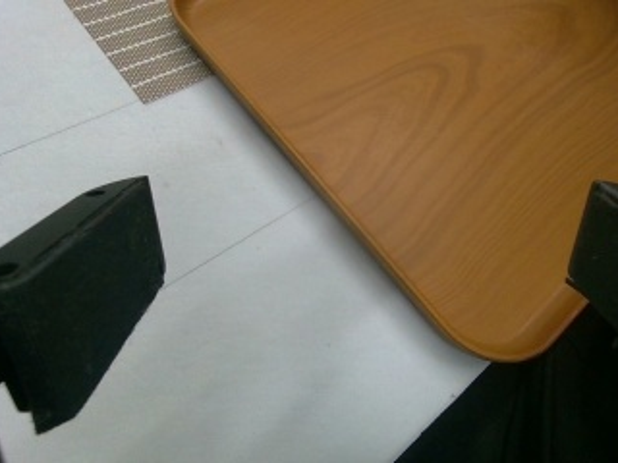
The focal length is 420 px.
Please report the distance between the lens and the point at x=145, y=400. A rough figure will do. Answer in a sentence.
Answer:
It's about 15 centimetres away.
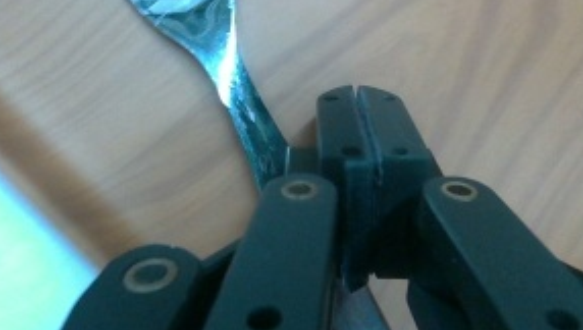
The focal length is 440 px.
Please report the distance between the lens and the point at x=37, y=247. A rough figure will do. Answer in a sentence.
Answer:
It's about 10 centimetres away.
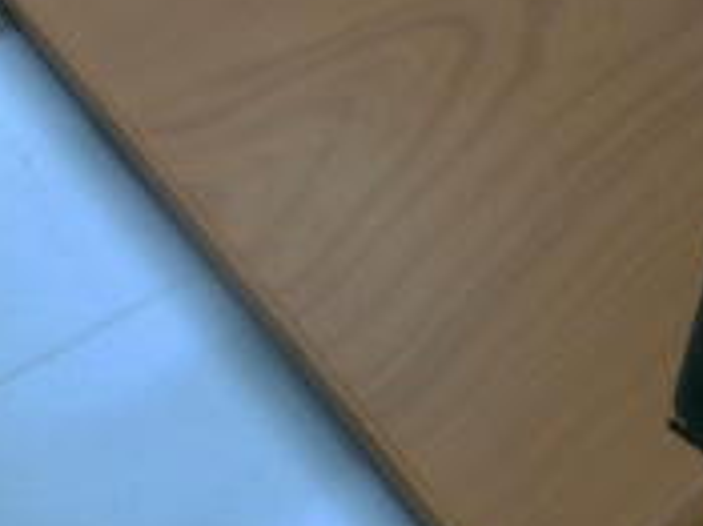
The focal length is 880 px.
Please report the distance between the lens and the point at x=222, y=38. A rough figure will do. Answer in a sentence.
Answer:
It's about 24 centimetres away.
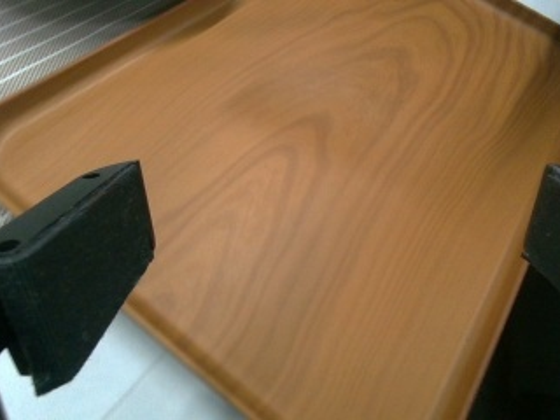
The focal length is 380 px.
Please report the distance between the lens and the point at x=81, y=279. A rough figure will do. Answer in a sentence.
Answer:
It's about 7 centimetres away.
